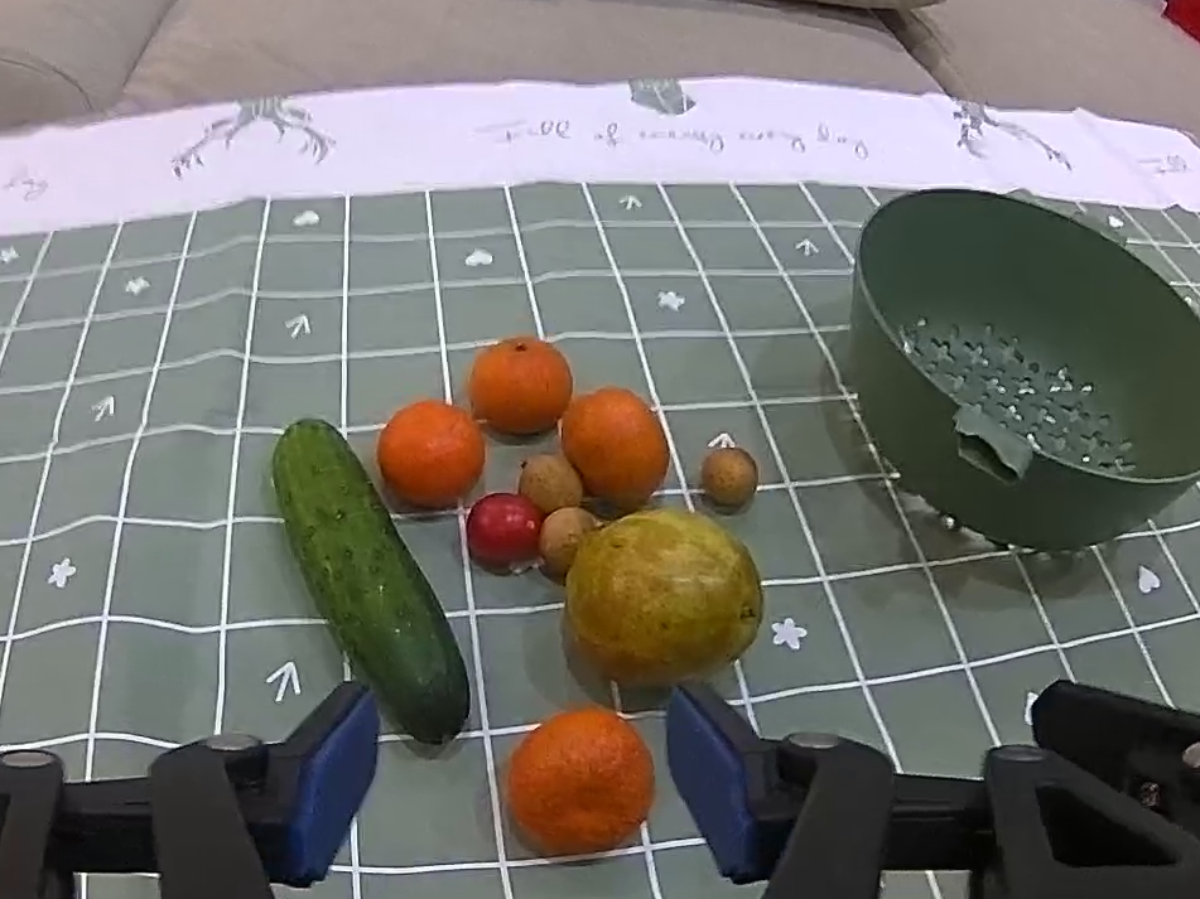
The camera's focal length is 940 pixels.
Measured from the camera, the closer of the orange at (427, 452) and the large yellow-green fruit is the large yellow-green fruit.
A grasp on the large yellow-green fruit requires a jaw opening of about 6cm.
